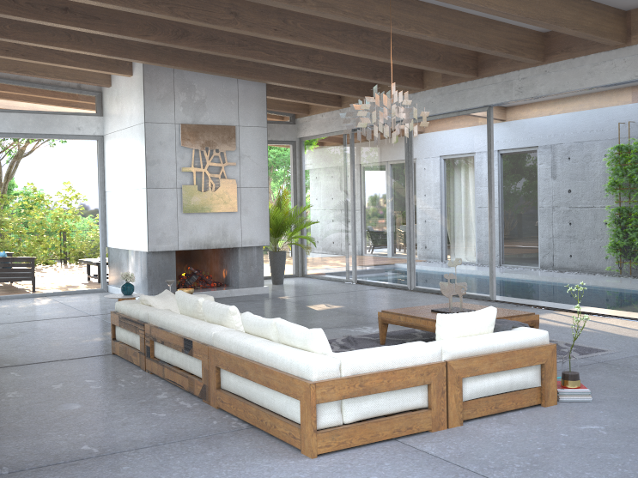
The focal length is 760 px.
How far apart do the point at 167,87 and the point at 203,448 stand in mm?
7870

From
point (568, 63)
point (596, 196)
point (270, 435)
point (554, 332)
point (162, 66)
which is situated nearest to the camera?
point (270, 435)

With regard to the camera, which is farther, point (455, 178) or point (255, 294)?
point (255, 294)

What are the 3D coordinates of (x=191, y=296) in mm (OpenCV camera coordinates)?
(-1051, 475, 6282)

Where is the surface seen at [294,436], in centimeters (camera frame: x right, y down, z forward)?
(-14, 113, 437)

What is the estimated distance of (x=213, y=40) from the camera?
9.75 m

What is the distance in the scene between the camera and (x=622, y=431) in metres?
4.64

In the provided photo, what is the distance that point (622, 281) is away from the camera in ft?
42.5

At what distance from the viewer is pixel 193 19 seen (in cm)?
836

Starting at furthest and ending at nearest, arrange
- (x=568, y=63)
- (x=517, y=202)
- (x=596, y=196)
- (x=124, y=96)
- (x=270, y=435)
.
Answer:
1. (x=517, y=202)
2. (x=596, y=196)
3. (x=124, y=96)
4. (x=568, y=63)
5. (x=270, y=435)

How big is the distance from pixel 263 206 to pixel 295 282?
221 cm

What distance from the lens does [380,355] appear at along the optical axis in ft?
14.8

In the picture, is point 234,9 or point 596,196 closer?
point 234,9

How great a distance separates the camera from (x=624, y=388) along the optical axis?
18.6ft

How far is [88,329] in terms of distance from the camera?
889 centimetres

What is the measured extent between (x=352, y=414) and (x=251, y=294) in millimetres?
7861

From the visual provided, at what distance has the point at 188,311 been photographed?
6.24 m

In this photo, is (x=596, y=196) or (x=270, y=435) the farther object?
(x=596, y=196)

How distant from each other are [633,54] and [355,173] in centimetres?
579

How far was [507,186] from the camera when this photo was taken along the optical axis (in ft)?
52.9

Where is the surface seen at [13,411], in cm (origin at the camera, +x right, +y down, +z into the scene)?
(-214, 121, 531)

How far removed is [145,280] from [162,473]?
7.63 m

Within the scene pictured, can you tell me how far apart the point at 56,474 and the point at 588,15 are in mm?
7067
